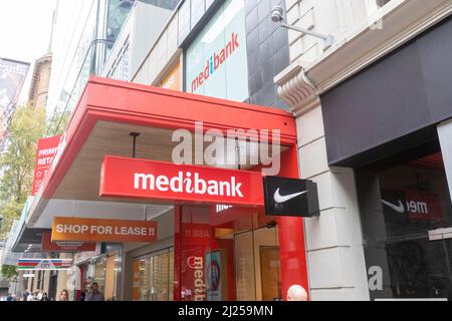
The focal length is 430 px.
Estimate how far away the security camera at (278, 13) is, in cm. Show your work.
Endpoints: (277, 5), (277, 22)
True span ≈ 23.7 cm
Span in the image = 22 - 5 = 17 px
Depth = focal length * true span / span in the image = 430 * 23.7 / 17 = 599.5 cm
